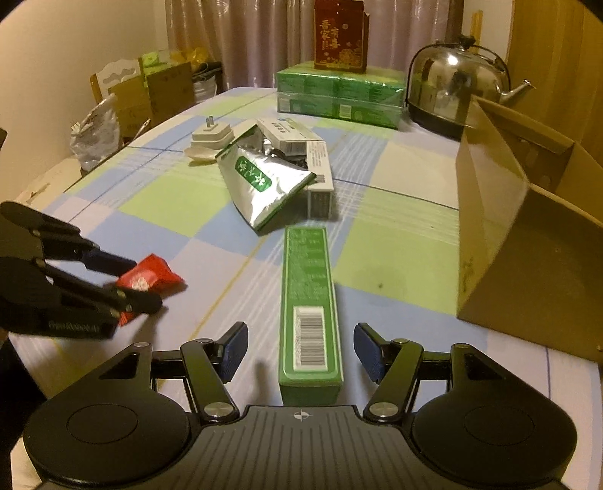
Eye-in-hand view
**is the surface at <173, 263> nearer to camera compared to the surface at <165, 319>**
Nope

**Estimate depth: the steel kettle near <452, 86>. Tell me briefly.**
0.437 meters, roughly.

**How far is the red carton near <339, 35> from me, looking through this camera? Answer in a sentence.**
That's 0.432 meters.

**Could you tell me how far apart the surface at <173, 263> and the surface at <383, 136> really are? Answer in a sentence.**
The distance is about 0.422 meters.

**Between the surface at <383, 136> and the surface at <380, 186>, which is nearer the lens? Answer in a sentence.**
I'd say the surface at <380, 186>.

